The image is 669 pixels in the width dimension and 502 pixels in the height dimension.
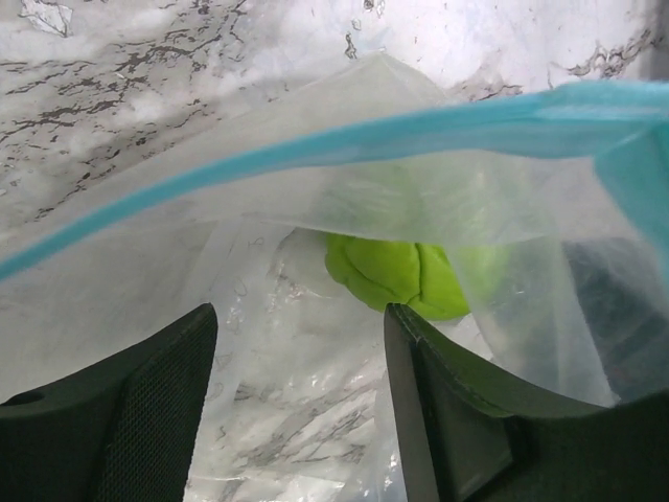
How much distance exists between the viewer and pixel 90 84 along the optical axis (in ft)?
0.420

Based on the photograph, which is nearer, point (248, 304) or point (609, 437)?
point (609, 437)

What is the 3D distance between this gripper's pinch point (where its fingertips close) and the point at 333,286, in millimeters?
61

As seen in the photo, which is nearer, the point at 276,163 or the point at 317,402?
the point at 276,163

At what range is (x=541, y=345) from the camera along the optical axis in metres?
0.188

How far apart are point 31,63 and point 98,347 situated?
0.092 meters

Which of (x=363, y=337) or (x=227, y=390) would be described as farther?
(x=363, y=337)

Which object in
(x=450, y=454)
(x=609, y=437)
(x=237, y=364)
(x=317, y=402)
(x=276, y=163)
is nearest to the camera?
(x=609, y=437)

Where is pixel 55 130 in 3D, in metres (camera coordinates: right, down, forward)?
(-0.080, -0.035, 0.127)

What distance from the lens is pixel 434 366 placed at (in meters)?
0.093

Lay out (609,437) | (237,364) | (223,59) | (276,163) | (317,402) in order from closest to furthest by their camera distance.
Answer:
(609,437)
(223,59)
(276,163)
(237,364)
(317,402)

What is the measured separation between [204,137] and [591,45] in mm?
227

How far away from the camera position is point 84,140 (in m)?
0.132

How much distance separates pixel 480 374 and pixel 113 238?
11.9cm

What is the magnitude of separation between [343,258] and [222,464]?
0.117 m

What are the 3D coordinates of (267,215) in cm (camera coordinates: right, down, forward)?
(-2.6, -1.3, 17.5)

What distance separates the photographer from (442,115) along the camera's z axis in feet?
0.651

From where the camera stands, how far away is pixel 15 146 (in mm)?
123

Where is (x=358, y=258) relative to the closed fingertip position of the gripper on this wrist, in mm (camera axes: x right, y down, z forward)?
(20, -17, 15)

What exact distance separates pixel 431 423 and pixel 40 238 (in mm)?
123

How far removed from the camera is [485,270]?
0.657ft

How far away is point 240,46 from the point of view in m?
0.149

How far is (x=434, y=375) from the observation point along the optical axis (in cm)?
9.1

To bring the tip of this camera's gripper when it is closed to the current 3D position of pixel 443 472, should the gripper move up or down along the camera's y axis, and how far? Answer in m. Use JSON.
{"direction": "down", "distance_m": 0.022}

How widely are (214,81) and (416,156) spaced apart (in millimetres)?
90

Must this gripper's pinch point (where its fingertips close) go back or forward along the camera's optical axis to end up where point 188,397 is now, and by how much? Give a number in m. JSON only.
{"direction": "back", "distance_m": 0.032}

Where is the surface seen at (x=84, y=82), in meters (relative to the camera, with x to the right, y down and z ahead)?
(-0.072, -0.048, 0.127)
